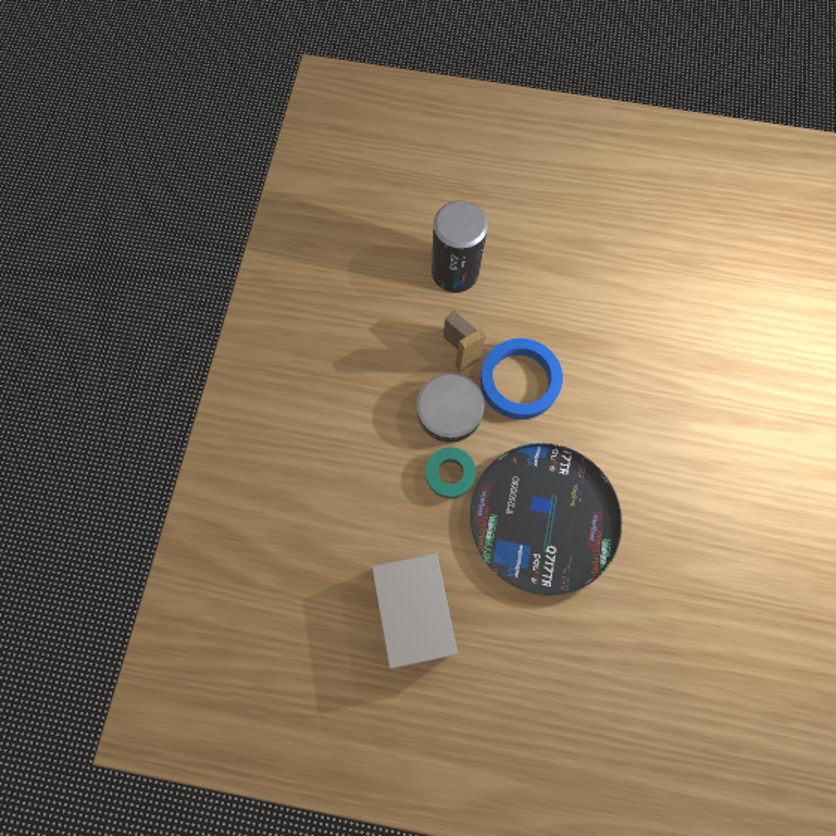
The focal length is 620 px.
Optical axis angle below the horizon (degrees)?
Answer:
74 deg
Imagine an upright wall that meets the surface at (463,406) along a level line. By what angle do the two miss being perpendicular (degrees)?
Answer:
0 deg
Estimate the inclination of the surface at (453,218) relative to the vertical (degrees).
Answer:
90 deg
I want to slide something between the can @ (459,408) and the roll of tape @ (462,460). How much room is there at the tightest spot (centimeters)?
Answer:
0.9 centimeters
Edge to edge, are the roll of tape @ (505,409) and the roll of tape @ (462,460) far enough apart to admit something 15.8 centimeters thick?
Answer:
no
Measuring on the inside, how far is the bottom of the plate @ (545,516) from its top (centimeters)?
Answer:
1.3 centimeters
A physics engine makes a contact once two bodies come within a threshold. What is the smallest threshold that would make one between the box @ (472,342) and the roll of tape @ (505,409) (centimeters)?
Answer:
0.8 centimeters
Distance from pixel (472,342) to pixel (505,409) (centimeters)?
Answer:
10.0 centimeters
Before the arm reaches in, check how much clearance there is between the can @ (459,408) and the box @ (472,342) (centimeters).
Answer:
1.4 centimeters
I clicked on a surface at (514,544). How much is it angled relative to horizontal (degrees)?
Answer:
0 deg
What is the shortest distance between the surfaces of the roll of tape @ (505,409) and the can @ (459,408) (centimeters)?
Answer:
0.7 centimeters
